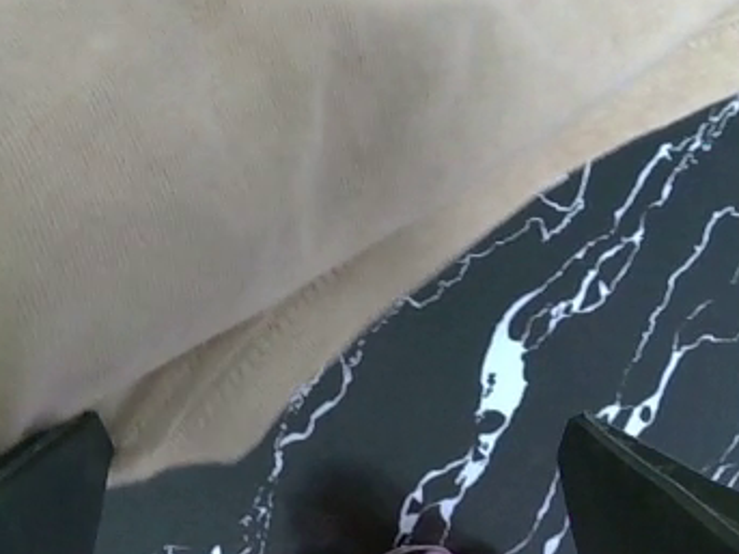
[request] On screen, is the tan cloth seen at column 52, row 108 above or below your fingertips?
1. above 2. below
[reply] 1.
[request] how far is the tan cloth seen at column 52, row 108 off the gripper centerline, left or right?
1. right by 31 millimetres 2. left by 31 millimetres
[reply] 2.
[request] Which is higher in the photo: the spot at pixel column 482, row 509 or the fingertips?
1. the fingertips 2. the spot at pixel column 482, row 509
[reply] 1.
